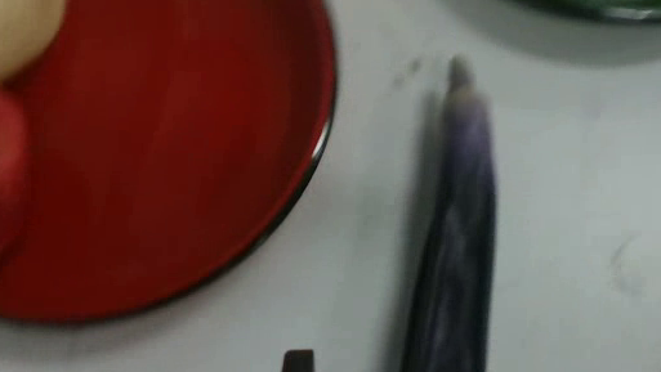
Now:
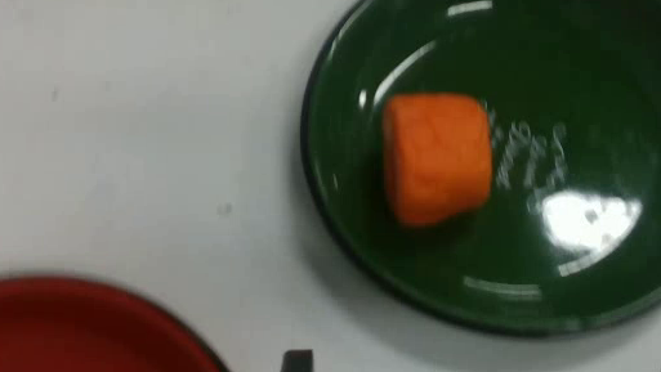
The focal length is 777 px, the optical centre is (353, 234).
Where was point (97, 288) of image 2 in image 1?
out of view
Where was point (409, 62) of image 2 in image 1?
out of view
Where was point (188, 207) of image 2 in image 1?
out of view
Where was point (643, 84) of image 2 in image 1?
out of view
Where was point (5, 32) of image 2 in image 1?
out of view
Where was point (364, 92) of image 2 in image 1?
out of view
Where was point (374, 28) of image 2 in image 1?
out of view
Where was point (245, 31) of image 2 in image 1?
out of view
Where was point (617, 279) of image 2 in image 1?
out of view
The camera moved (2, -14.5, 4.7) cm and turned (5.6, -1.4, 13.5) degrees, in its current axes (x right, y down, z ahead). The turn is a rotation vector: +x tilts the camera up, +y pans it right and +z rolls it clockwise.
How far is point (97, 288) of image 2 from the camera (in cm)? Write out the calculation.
Same point in image 1: out of view, so can't triangulate
Depth: about 37.8 cm
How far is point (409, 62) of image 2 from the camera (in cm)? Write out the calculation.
Same point in image 1: out of view, so can't triangulate
Depth: about 44.4 cm
